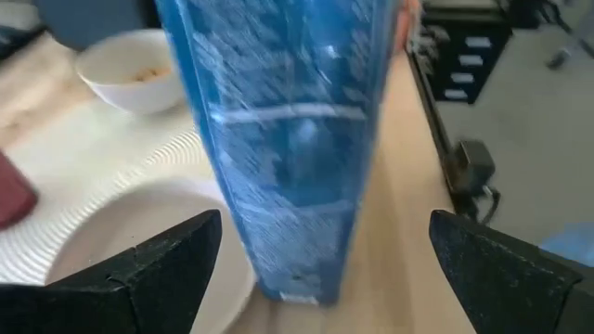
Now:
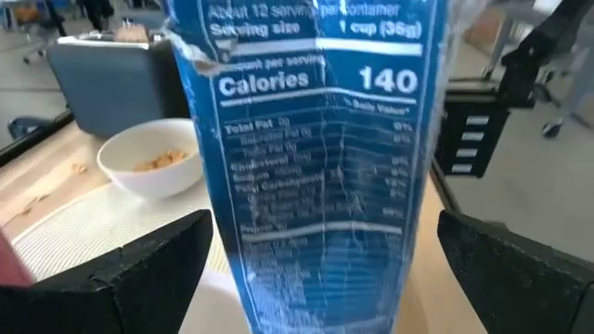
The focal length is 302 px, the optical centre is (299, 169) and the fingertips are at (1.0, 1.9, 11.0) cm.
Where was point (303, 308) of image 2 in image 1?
[274, 190]
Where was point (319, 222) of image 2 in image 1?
[285, 103]
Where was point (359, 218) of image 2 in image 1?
[324, 99]
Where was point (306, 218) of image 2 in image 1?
[272, 99]
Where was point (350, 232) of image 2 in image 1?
[315, 115]
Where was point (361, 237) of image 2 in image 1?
[326, 124]
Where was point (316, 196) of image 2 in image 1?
[282, 74]
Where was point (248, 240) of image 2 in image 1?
[218, 120]
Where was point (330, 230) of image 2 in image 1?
[296, 113]
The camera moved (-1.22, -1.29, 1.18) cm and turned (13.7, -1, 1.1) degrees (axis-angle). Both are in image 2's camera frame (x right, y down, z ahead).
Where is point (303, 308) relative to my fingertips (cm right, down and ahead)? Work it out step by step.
Match in image 1: (274, 190)
Lens distortion: small
With the camera's turn undone = (274, 190) rotated by (-13.7, 1, -1.1) degrees = (279, 266)
Shift in y = 266 − 308 = -42 px
Pixels from centre = 266 − 169 = 97 px
Depth = (focal length × move down − pixels from centre × move ahead) ÷ shift = (302 × (-1.29) − 97 × 1.18) ÷ (-42) = (-389.58 − 114.46) ÷ (-42) = -504.04 ÷ (-42) = 12.0 cm
Right of the camera = (x − centre x) × depth ÷ focal length = (303 − 299) × 12.0 ÷ 302 = 0.2 cm
Down from the camera = (y − centre y) × depth ÷ focal length = (308 − 169) × 12.0 ÷ 302 = 5.5 cm
Offset = (right, down, depth) − fingertips = (0.2, 5.5, 12.0) − (1.0, 1.9, 11.0) = (-0.8, 3.6, 1.0) cm
Would closing now pinch that exact spot? no
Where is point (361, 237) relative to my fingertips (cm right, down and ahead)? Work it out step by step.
Match in image 1: (326, 124)
Lens distortion: small
With the camera's turn undone = (326, 124) rotated by (-13.7, 1, -1.1) degrees = (331, 196)
Shift in y = 196 − 237 = -41 px
Pixels from centre = 196 − 169 = 27 px
Depth = (focal length × move down − pixels from centre × move ahead) ÷ shift = (302 × (-1.29) − 27 × 1.18) ÷ (-41) = (-389.58 − 31.86) ÷ (-41) = -421.44 ÷ (-41) = 10.3 cm
Right of the camera = (x − centre x) × depth ÷ focal length = (361 − 299) × 10.3 ÷ 302 = 2.1 cm
Down from the camera = (y − centre y) × depth ÷ focal length = (237 − 169) × 10.3 ÷ 302 = 2.3 cm
Offset = (right, down, depth) − fingertips = (2.1, 2.3, 10.3) − (1.0, 1.9, 11.0) = (1.1, 0.4, -0.7) cm
Would closing now pinch that exact spot? yes
